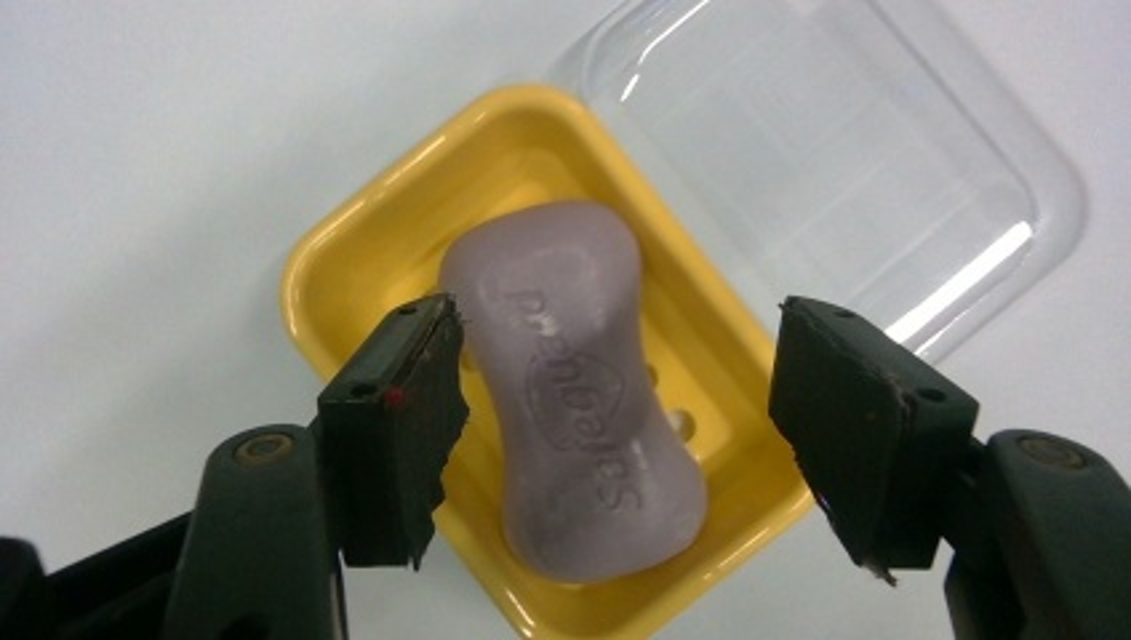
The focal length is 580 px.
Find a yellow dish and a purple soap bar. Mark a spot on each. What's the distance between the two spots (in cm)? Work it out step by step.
Yellow dish: at (524, 153), depth ≈ 15.8 cm
Purple soap bar: at (601, 489), depth ≈ 13.4 cm
Gap in the image plane ≈ 8.7 cm
Depth gap = 15.8 − 13.4 = 2.4 cm
Total distance = √(gap in the image plane² + depth gap²) = √(8.7² + 2.4²) = 9.0 cm
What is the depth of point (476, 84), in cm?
17.6
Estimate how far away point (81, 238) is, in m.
0.18
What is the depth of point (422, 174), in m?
0.14
